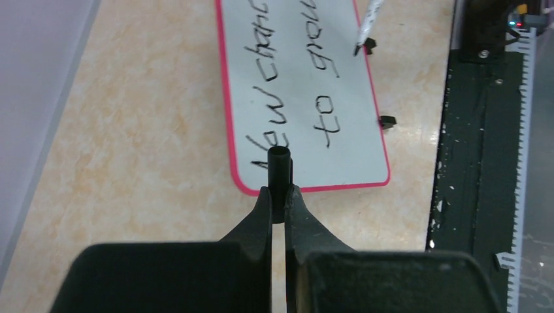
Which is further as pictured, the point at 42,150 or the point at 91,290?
the point at 42,150

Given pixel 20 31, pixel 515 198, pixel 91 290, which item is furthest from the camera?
pixel 20 31

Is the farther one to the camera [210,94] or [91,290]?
[210,94]

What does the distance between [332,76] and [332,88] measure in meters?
0.021

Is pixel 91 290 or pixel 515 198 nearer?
pixel 91 290

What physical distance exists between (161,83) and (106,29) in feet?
0.613

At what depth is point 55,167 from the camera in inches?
21.07

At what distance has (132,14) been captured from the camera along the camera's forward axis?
0.582m

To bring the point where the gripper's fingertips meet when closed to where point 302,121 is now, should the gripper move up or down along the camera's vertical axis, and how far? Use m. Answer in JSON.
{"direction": "up", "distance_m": 0.061}

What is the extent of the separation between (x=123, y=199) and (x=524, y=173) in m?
0.672

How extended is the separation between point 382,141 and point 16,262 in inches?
26.78

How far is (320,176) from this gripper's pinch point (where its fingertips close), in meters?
0.192

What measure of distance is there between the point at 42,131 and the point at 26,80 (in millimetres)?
98

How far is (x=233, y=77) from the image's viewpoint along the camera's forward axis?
0.946 ft

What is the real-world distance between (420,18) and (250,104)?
1.343ft

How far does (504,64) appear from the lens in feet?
1.541

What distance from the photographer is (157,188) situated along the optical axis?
19.85 inches

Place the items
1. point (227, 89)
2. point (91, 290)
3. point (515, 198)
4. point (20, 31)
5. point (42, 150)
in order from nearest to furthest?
point (91, 290), point (227, 89), point (515, 198), point (20, 31), point (42, 150)

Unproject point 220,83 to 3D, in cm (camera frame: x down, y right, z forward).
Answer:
(-13.7, -11.5, 53.0)

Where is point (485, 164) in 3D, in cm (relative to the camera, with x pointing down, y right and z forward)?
(1.3, 32.6, 44.6)

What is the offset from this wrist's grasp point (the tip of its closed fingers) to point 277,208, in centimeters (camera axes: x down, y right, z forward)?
(0.1, -0.2, -4.0)

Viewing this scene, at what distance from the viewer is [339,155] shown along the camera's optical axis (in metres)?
0.368

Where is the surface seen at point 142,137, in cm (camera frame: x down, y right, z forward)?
(-3.7, -26.2, 52.7)

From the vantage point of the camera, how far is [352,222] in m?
0.457

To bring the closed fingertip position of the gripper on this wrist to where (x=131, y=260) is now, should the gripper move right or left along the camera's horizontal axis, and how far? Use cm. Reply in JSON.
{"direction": "left", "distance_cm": 1.7}

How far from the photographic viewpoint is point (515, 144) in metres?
0.446

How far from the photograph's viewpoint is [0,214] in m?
0.504
